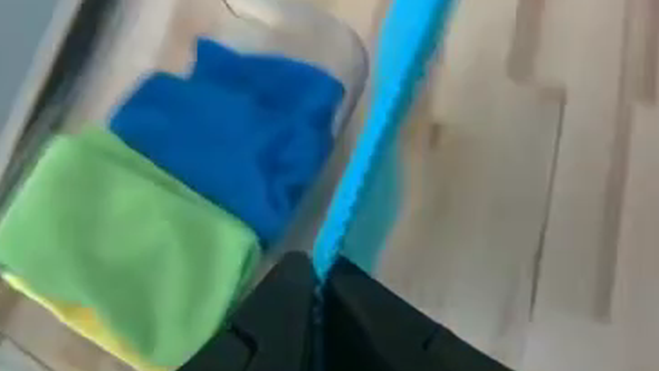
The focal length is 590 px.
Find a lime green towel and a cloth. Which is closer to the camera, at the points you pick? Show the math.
Lime green towel: at (116, 243), depth ≈ 33.5 cm
Cloth: at (229, 125), depth ≈ 40.0 cm
Depths: 33.5 < 40.0
Closer: lime green towel
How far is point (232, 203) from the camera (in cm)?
37.3
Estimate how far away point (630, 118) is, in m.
0.40
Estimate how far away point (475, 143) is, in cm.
40.6
